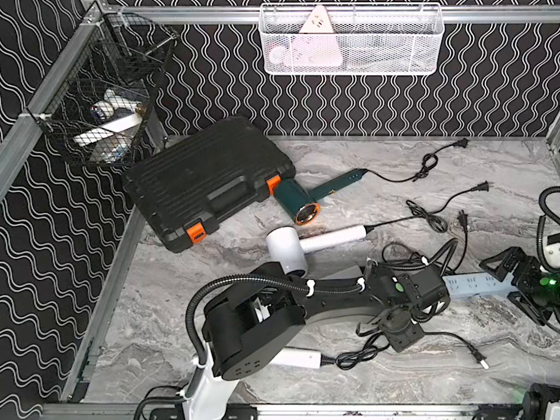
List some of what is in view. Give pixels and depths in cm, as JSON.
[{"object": "green dryer black cable", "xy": [430, 160], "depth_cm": 117.4}, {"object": "pink triangular card", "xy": [316, 44], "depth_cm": 87.4}, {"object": "white items in basket", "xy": [118, 119], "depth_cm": 77.5}, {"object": "black wire basket", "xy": [95, 108], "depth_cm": 85.4}, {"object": "upper dryer black cable", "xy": [433, 218], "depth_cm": 103.7}, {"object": "green hair dryer", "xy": [303, 204], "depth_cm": 99.3}]
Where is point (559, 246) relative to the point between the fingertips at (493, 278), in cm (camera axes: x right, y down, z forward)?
9.2, -7.2, -6.5
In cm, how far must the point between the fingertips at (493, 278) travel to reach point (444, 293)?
14.2
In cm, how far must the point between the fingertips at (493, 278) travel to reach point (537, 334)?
19.7
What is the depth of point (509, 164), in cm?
117.5
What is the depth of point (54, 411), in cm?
79.1
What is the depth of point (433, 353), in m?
0.852
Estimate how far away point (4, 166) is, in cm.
64.4
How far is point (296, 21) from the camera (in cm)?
93.4
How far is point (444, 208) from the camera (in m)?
1.059
